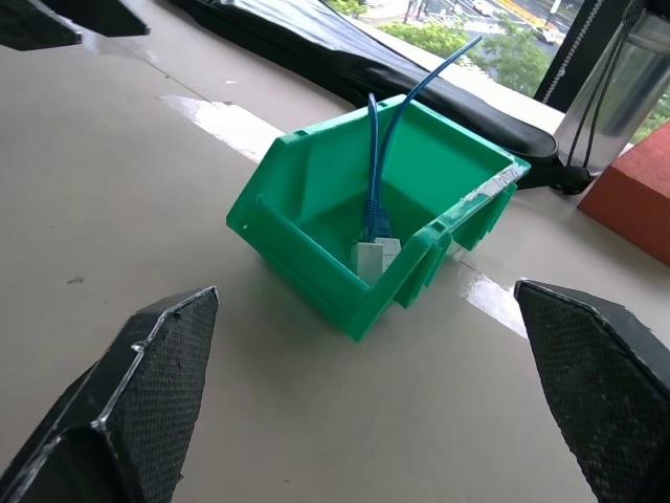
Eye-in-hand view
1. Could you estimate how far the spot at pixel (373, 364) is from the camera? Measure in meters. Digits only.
0.248
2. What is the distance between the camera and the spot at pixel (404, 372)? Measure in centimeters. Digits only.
24.8
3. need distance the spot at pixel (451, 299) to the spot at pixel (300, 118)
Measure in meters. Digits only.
0.255
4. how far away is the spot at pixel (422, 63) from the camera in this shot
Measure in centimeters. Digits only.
60.9
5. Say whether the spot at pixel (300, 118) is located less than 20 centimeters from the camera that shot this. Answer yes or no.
No
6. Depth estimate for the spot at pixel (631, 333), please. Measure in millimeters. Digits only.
69
